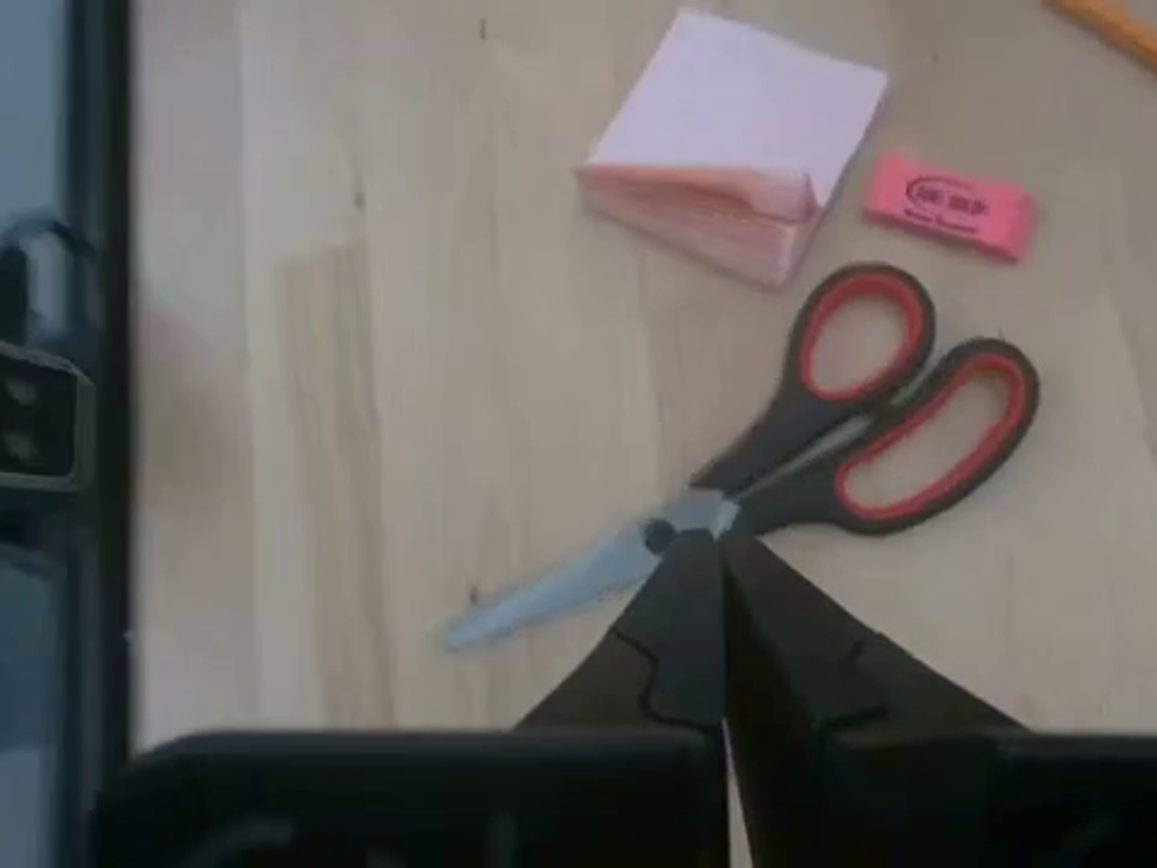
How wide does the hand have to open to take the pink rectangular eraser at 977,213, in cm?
About 2 cm, judging by the image.
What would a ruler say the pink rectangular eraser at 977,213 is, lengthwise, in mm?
Around 50 mm long.
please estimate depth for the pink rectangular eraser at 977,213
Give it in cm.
Around 23 cm.
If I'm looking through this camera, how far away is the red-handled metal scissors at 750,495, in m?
About 0.23 m from the camera.
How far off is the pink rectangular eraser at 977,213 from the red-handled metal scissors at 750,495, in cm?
I get 11 cm.
